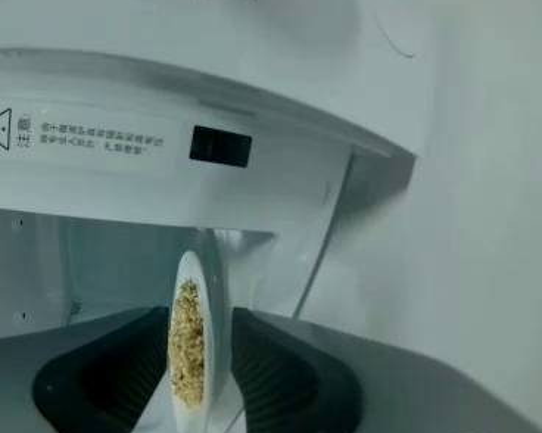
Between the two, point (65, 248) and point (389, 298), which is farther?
point (65, 248)

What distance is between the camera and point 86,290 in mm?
291

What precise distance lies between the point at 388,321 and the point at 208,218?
0.313 feet

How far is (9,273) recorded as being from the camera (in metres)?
0.132

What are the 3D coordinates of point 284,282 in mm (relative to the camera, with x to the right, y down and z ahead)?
(8, 36, 123)

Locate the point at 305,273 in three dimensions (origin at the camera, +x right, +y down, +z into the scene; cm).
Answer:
(2.0, 3.1, 12.6)

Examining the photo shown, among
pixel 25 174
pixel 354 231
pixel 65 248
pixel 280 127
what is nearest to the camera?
pixel 25 174

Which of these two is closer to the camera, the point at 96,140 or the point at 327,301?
the point at 96,140

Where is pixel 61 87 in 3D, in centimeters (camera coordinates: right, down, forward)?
(-6.1, -4.0, 4.1)

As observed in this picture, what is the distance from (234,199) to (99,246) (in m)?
0.321

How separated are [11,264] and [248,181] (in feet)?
0.921

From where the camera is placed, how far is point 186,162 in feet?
0.240

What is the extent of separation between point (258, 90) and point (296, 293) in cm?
11.3

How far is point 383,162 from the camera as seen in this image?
11.2 cm

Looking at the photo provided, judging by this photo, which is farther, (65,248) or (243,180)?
(65,248)

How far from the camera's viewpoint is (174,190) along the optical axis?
0.075m

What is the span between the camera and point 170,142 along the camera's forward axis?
67mm

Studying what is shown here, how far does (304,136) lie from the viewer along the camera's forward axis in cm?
9.4

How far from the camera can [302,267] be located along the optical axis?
0.123 m

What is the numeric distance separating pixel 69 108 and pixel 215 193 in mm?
60

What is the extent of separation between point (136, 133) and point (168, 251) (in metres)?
0.302

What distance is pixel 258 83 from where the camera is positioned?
0.143ft

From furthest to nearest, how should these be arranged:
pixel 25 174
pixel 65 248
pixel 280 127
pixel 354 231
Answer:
pixel 65 248 → pixel 354 231 → pixel 280 127 → pixel 25 174
